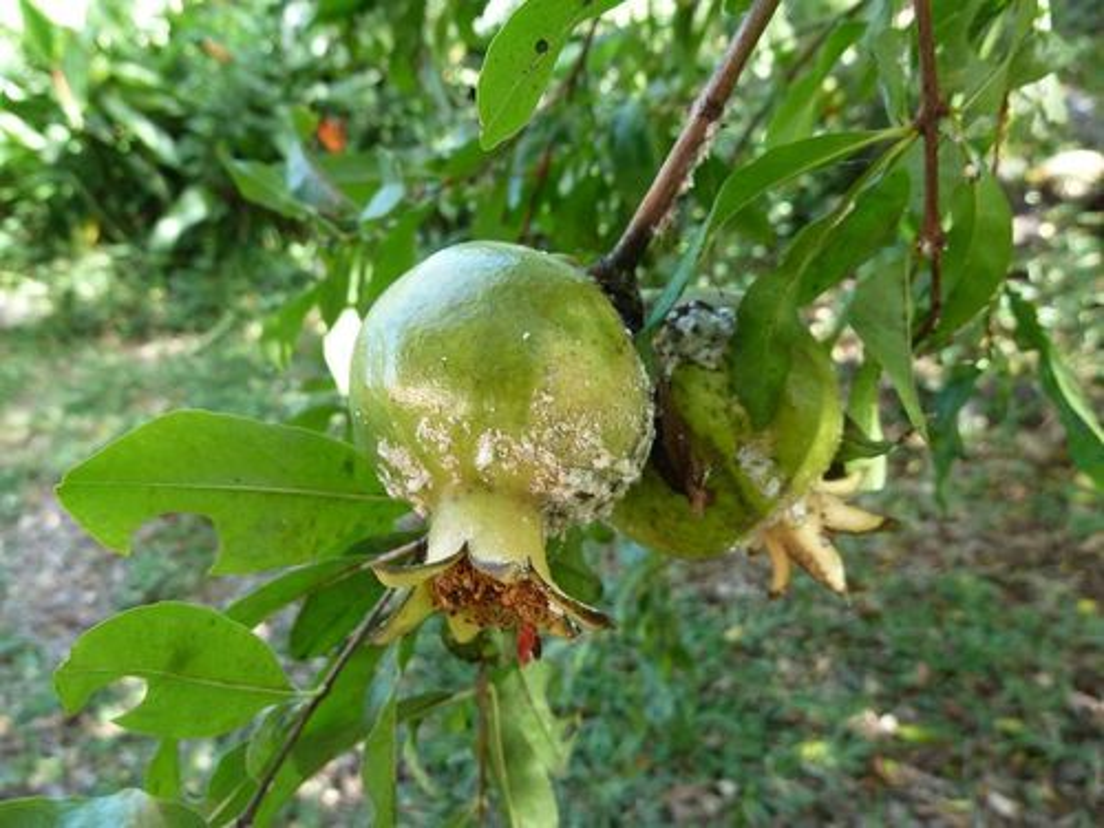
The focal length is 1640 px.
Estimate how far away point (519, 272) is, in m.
0.287
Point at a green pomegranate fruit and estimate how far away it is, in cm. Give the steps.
Position in the image: (495, 429)
Edges: (491, 623), (500, 243)
Span in pixels = √((500 − 491)² + (623 − 243)²) = 380 px
True span ≈ 6.5 cm
Distance = focal length × true span ÷ span in pixels = 1640 × 6.5 ÷ 380 = 28.1 cm
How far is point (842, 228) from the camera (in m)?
0.330
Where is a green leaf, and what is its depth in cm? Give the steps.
Position in the image: (230, 486)
Edges: (67, 478), (402, 508)
Span in pixels = √((402 − 67)² + (508 − 478)²) = 336 px
True span ≈ 6.5 cm
Distance = focal length × true span ÷ span in pixels = 1640 × 6.5 ÷ 336 = 31.7 cm
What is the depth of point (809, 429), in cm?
31.8
